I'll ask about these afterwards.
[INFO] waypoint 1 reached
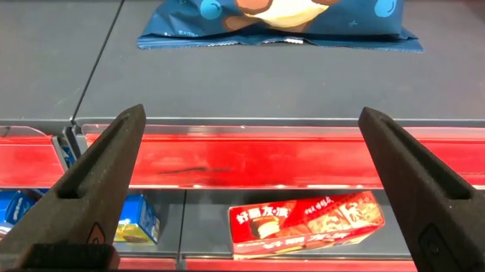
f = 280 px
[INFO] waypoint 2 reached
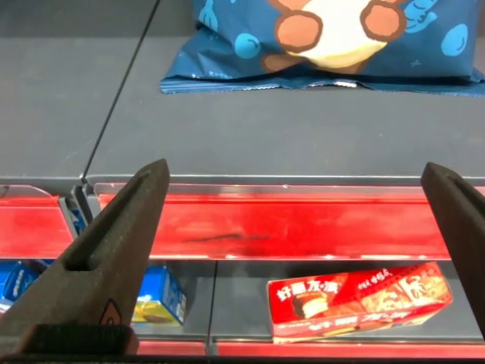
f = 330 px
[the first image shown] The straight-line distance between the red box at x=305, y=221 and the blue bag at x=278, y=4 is 35 cm.
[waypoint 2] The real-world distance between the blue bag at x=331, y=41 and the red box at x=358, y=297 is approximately 35 cm.
